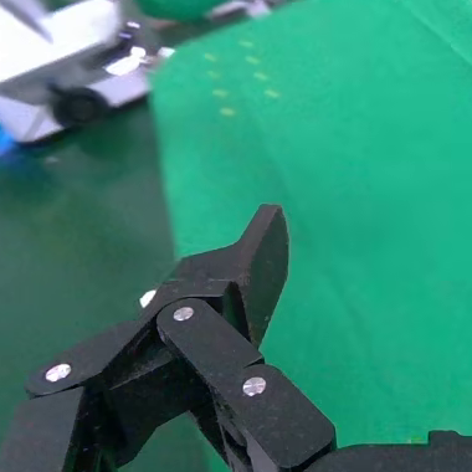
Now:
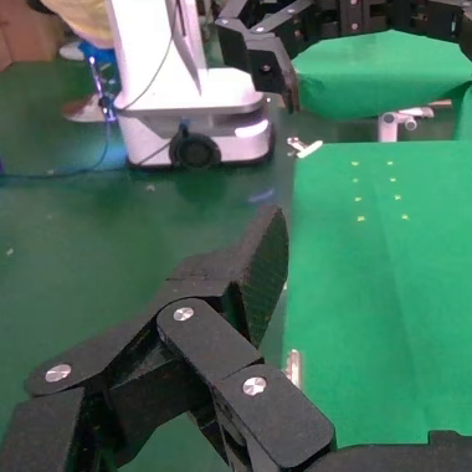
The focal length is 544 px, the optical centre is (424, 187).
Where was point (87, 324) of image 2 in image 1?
[44, 310]
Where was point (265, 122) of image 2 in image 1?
[136, 49]
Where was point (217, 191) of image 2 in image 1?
[124, 139]
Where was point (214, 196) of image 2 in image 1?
[123, 145]
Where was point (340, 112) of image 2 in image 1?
[191, 9]
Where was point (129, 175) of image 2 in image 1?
[26, 155]
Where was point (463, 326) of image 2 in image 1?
[352, 180]
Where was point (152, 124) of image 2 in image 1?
[17, 95]
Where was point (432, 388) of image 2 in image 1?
[332, 249]
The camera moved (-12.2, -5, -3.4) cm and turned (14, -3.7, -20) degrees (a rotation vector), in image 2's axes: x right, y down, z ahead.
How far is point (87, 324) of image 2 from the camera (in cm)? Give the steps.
Same point in image 1: (44, 310)
Lens distortion: too large to triangulate
Estimated depth: about 141.0 cm
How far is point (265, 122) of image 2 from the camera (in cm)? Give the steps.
Same point in image 1: (136, 49)
Lens distortion: small
With the camera's turn undone = (136, 49) rotated by (-14, 3.7, 20) degrees = (229, 107)
Shift in x = 229 - 265 = -36 px
Pixels from centre = 229 - 424 = -195 px
Depth = (focal length * move right - pixels from centre * move ahead) / shift = (544 * (-12.2) - (-195) * (-3.4)) / (-36) = (-6636.8 - 663) / (-36) = -7299.8 / (-36) = 202.8 cm
